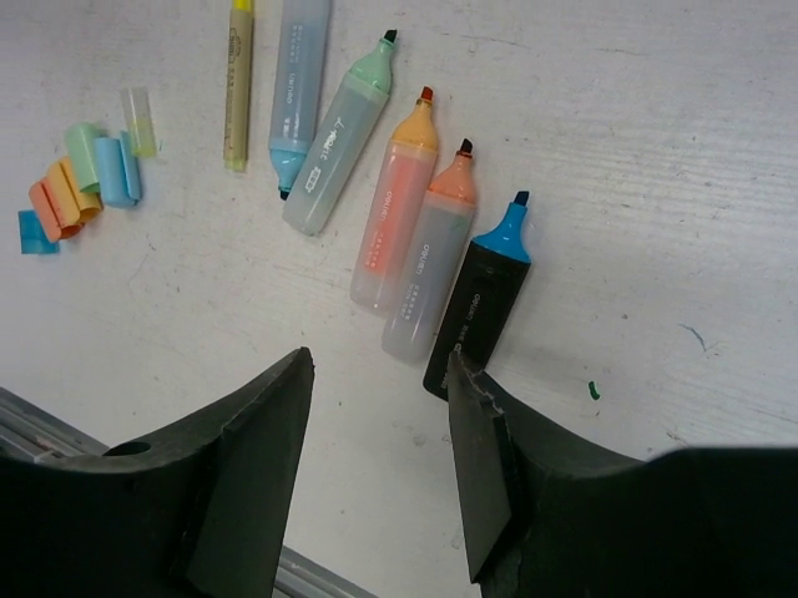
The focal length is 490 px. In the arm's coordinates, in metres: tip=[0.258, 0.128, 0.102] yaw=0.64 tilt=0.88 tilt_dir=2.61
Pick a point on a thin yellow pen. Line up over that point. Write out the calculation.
Thin yellow pen: pixel (237, 87)
Spot straight below the gripper: (456, 329)
Offset right in the image ≈ -0.123 m
Offset up in the image ≈ 0.120 m
Image right, in the arm's axes = (cos(yaw), sin(yaw)) = (cos(0.64), sin(0.64)) = (0.802, 0.597)
Image up, in the arm's axes = (-sin(yaw), cos(yaw)) = (-0.597, 0.802)
Move = offset right * image right + offset up * image up = -0.123 * (0.802, 0.597) + 0.120 * (-0.597, 0.802) = (-0.170, 0.023) m
Goal = tip + move = (0.258, 0.128) + (-0.170, 0.023) = (0.088, 0.151) m
Distance to move = sqrt((-0.170)^2 + 0.023^2) = 0.172 m
Lined up before moving (within 0.02 m)? 0.172 >= 0.02, so no
